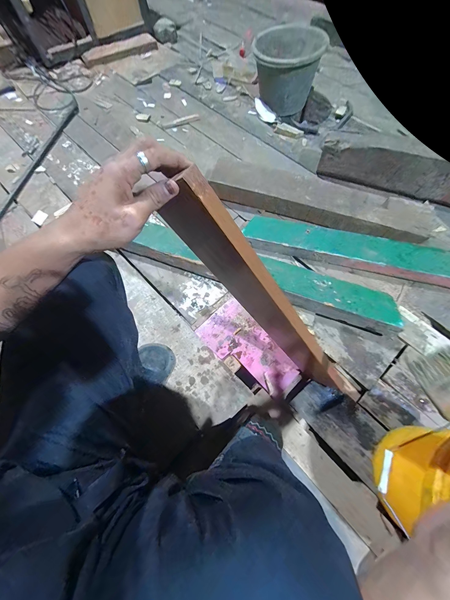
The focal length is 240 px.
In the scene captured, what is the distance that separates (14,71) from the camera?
46.23 inches

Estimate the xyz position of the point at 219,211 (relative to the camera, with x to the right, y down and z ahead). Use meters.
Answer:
(-0.007, -0.108, 0.290)

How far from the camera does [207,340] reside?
2.243ft

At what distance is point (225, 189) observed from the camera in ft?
2.604

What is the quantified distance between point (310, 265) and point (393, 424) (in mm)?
480

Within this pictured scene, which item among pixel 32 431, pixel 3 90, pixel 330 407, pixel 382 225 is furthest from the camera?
pixel 3 90

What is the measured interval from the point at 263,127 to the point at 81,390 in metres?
1.143

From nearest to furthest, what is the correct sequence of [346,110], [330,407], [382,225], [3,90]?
[330,407], [382,225], [346,110], [3,90]

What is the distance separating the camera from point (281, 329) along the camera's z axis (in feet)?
2.221

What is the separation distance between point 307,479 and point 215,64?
1725 mm

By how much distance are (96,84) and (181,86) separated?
0.406 metres

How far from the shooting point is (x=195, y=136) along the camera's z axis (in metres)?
1.008

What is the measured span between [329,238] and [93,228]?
692 millimetres

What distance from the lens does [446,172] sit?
0.740 metres

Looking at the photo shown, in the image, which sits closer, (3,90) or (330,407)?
(330,407)

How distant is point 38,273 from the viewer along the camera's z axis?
0.778 ft

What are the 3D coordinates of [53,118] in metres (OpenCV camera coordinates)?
(-0.759, -0.804, 1.053)

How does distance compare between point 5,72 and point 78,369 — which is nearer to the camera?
point 78,369

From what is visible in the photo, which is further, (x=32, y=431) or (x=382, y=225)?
(x=382, y=225)

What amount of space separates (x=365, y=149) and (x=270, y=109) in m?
0.485

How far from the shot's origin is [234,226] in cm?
31.7

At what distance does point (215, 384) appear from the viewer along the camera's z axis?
24.96 inches

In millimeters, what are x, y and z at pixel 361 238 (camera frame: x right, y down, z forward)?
(426, -192, 741)
